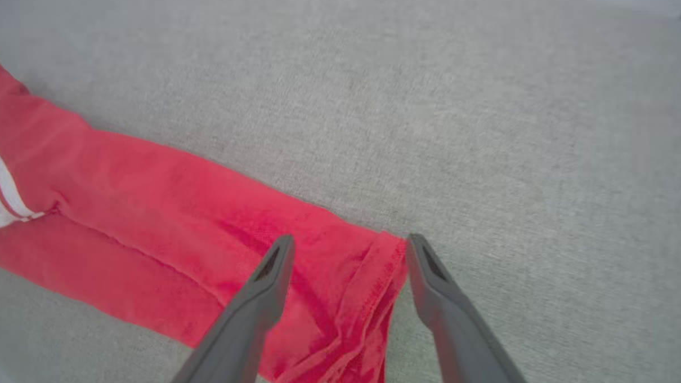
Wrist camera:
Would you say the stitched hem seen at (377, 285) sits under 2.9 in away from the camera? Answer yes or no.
no

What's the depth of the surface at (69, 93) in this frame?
It's 10.1 in away.

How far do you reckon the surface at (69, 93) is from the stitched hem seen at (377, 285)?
13.1 in or so.

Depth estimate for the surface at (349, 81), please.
It's roughly 8.7 in from the lens.

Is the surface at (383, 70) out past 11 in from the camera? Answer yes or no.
no

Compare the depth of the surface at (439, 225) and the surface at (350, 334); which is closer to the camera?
Closer: the surface at (350, 334)

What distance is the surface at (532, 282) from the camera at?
The surface at (532, 282) sits about 6.4 in away.

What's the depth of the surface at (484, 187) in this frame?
Around 7.2 in.

